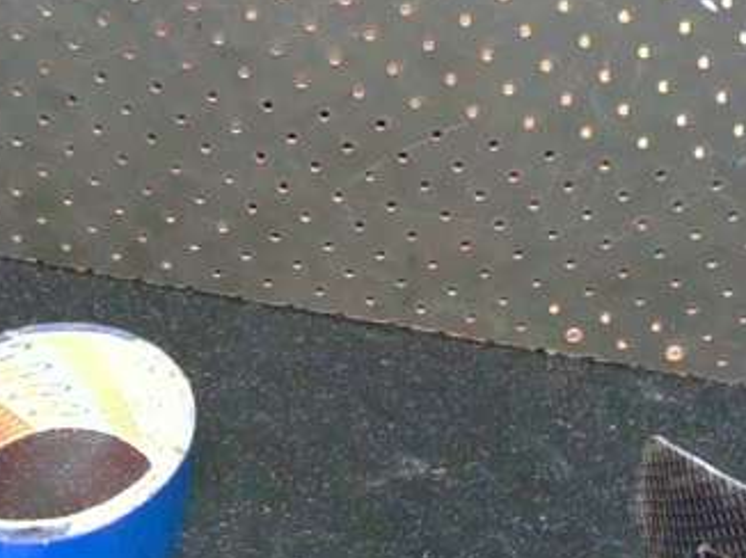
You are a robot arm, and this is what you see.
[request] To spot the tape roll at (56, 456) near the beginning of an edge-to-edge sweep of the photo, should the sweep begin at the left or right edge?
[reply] left
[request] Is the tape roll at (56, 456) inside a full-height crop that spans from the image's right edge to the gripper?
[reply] no
